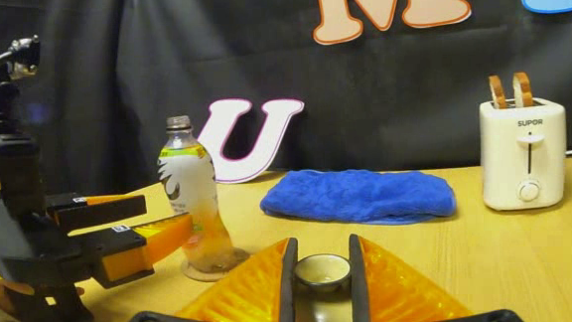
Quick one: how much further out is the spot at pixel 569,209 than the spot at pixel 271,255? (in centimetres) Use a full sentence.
Compared with the spot at pixel 271,255, the spot at pixel 569,209 is farther from the lens by 18.7 cm.
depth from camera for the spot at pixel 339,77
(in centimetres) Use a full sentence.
The camera depth at the spot at pixel 339,77 is 74.9 cm.
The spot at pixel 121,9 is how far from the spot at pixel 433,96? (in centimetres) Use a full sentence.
Going straight from the spot at pixel 433,96 to the spot at pixel 121,9 covers 122.5 cm.
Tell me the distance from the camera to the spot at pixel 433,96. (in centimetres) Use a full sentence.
The depth of the spot at pixel 433,96 is 65.1 cm.
